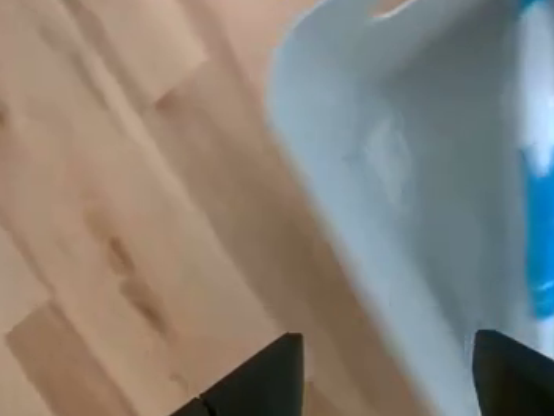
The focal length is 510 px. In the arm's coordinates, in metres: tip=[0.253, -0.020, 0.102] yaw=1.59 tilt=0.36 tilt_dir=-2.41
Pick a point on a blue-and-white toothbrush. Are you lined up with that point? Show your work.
Blue-and-white toothbrush: at (543, 113)
Where the gripper would land: (434, 283)
Gap right in the picture: about 0.038 m
Gap up in the picture: about 0.063 m
Picture right, in the arm's axes = (cos(yaw), sin(yaw)) = (cos(1.59), sin(1.59)) = (-0.019, 1.000)
Picture up, in the arm's axes = (-sin(yaw), cos(yaw)) = (-1.000, -0.019)
Move = gap right * picture right + gap up * picture up = 0.038 * (-0.019, 1.000) + 0.063 * (-1.000, -0.019) = (-0.064, 0.037) m
Goal = tip + move = (0.253, -0.020) + (-0.064, 0.037) = (0.189, 0.017) m
Length of the move = sqrt((-0.064)^2 + 0.037^2) = 0.074 m
Lined up (within 0.02 m)? 0.074 >= 0.02, so no
